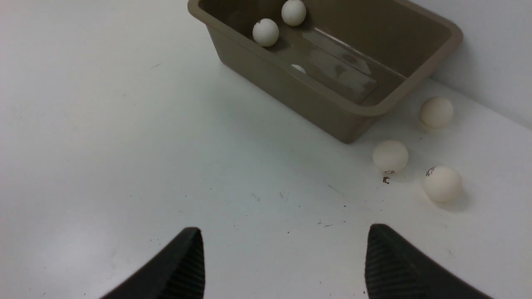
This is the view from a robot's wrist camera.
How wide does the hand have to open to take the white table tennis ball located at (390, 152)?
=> Roughly 3.9 cm.
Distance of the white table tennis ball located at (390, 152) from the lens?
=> Roughly 43.1 cm.
